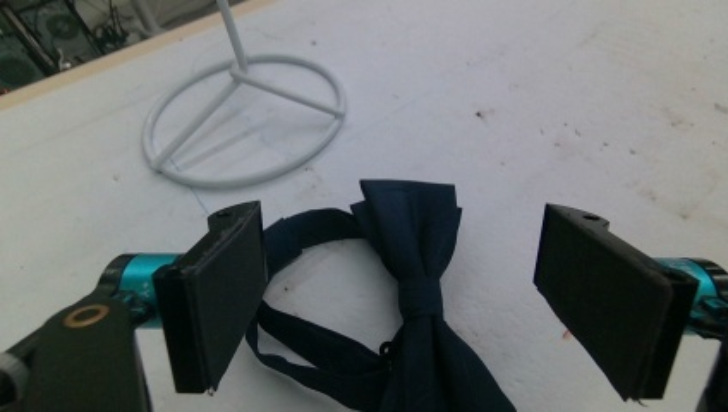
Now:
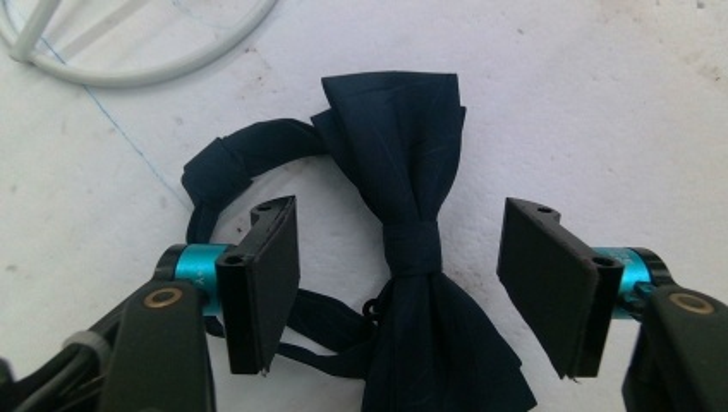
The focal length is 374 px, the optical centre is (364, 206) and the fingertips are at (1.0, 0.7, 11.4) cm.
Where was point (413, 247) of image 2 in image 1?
[420, 295]
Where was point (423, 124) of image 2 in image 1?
[429, 215]
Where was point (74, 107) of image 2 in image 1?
[181, 200]
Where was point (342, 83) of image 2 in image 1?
[374, 183]
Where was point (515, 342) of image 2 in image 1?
[509, 392]
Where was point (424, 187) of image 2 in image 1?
[430, 253]
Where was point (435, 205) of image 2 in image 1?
[438, 268]
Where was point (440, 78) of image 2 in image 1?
[442, 187]
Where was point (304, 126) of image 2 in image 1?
[345, 214]
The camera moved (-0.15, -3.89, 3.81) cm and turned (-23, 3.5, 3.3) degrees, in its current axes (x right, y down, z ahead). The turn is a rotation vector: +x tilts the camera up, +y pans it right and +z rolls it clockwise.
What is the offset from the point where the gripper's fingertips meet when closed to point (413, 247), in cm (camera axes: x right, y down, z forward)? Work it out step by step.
Match in image 1: (420, 295)
Lens distortion: small
Corrected for the turn = (420, 295) rotated by (23, -3.5, -3.3) degrees = (397, 140)
Disparity in y = 140 - 247 = -107 px
Pixels from centre = 140 - 206 = -66 px
Depth = (focal length * move down - pixels from centre * move ahead) / disparity = (374 * (-3.89) - (-66) * 3.81) / (-107) = (-1454.86 - (-251.46)) / (-107) = -1203.4 / (-107) = 11.2 cm
Right of the camera = (x - centre x) * depth / focal length = (413 - 364) * 11.2 / 374 = 1.5 cm
Down from the camera = (y - centre y) * depth / focal length = (247 - 206) * 11.2 / 374 = 1.2 cm
From the fingertips = (right, down, depth) - fingertips = (1.5, 1.2, 11.2) - (1.0, 0.7, 11.4) = (0.5, 0.5, -0.2) cm
Between the fingers? yes
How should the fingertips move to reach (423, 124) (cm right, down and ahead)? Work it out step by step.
Match in image 1: (429, 215)
Lens distortion: small
Corrected for the turn = (429, 215) rotated by (23, -3.5, -3.3) degrees = (405, 55)
Disparity in y = 55 - 124 = -69 px
Pixels from centre = 55 - 206 = -151 px
Depth = (focal length * move down - pixels from centre * move ahead) / disparity = (374 * (-3.89) - (-151) * 3.81) / (-69) = (-1454.86 - (-575.31)) / (-69) = -879.55 / (-69) = 12.7 cm
Right of the camera = (x - centre x) * depth / focal length = (423 - 364) * 12.7 / 374 = 2.0 cm
Down from the camera = (y - centre y) * depth / focal length = (124 - 206) * 12.7 / 374 = -2.8 cm
From the fingertips = (right, down, depth) - fingertips = (2.0, -2.8, 12.7) - (1.0, 0.7, 11.4) = (1.0, -3.5, 1.3) cm
Between the fingers? no
